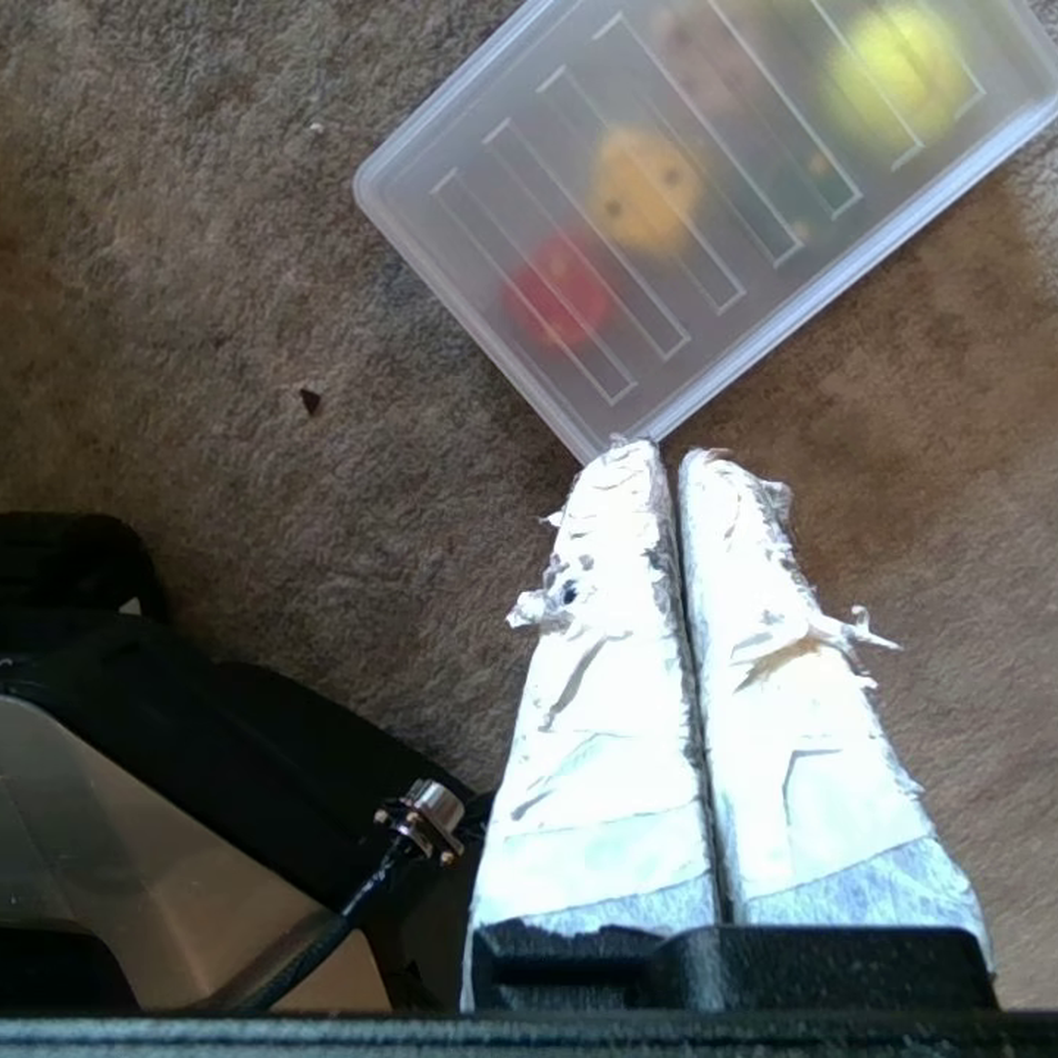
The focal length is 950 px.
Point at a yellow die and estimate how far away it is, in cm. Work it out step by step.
Position in the image: (644, 190)
Edge pixels: (629, 247), (659, 134)
Size in pixels = sqrt((659 - 629)**2 + (247 - 134)**2) = 117 px
Physical size ~ 5.3 cm
Depth = focal length * physical size / size in pixels = 950 * 5.3 / 117 = 43.0 cm
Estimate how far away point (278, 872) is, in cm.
34.8
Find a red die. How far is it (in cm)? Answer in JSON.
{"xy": [557, 291], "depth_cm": 45.6}
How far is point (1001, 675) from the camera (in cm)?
55.7
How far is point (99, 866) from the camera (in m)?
0.337
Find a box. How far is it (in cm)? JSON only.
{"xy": [814, 294], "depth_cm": 43.1}
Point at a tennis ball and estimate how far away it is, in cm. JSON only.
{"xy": [892, 66], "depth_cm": 42.1}
